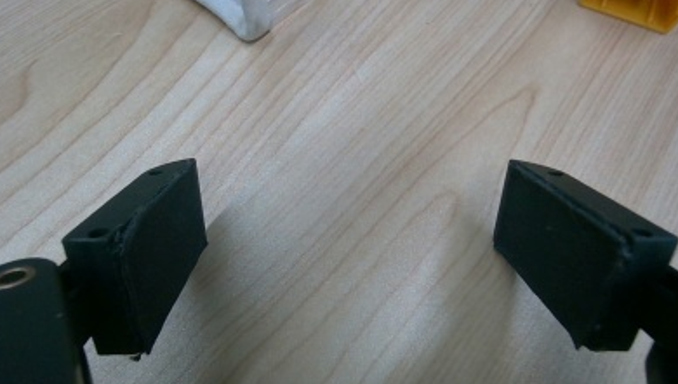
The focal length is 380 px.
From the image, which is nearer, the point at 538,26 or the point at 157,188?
the point at 157,188

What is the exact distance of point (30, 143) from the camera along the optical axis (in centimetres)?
10.6

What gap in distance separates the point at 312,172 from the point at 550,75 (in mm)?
88

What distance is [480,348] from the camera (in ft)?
0.30

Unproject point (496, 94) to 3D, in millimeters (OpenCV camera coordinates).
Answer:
(51, -31, 123)

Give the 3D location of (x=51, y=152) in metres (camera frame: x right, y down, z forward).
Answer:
(-0.083, -0.012, 0.106)

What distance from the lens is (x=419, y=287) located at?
0.10 meters

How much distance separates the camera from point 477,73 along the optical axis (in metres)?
0.13

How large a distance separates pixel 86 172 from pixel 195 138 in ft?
0.10

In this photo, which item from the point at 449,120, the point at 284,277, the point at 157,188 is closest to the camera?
the point at 157,188

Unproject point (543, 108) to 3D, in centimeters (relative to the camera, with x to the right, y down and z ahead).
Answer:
(6.5, -2.7, 12.2)

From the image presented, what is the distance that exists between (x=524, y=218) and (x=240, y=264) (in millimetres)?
67

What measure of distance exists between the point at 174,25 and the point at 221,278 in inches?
3.58

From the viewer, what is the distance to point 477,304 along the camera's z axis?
95mm

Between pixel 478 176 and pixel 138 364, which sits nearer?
pixel 138 364

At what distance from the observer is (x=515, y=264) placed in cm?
8.6

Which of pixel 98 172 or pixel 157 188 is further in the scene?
pixel 98 172

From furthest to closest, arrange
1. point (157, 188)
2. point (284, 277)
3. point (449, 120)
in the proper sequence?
point (449, 120), point (284, 277), point (157, 188)

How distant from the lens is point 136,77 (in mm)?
118

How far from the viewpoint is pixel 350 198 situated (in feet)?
0.34

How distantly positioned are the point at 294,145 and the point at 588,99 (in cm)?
9.7

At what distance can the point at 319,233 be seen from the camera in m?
0.10
